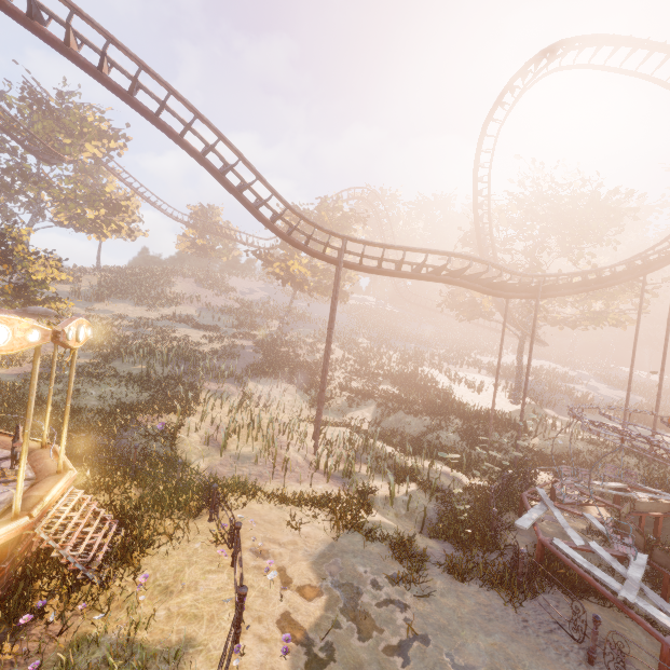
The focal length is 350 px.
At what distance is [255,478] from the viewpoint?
41.7ft

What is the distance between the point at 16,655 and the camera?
18.8 ft

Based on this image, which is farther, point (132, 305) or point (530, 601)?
point (132, 305)

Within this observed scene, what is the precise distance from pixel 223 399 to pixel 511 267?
2561 centimetres

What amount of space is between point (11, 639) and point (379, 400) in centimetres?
2070

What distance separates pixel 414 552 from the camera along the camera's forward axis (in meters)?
9.46

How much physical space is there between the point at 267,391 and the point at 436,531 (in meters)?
14.7

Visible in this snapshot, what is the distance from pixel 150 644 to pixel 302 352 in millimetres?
28481

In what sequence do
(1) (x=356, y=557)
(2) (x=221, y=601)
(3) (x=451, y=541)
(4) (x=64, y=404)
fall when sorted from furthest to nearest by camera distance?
(4) (x=64, y=404), (3) (x=451, y=541), (1) (x=356, y=557), (2) (x=221, y=601)

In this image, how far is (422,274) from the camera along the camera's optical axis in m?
15.7

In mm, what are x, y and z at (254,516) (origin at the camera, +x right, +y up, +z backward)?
(-2379, -5302, -10151)

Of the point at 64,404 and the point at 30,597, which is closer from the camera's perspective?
the point at 30,597

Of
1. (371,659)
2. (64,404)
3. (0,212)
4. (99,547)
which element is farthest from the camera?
(0,212)

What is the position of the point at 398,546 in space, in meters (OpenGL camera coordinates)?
(1.66, -5.52, -9.09)

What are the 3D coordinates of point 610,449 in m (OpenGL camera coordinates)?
(16.34, -6.78, -20.68)

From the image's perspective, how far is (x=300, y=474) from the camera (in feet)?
41.2

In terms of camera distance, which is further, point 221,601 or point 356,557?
point 356,557

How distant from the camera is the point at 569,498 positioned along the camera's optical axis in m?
10.9

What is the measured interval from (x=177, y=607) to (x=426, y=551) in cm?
632

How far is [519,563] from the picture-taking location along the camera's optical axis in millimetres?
8716

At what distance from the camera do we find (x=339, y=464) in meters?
14.2

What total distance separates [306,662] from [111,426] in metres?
12.5

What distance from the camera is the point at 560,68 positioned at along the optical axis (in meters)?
20.5
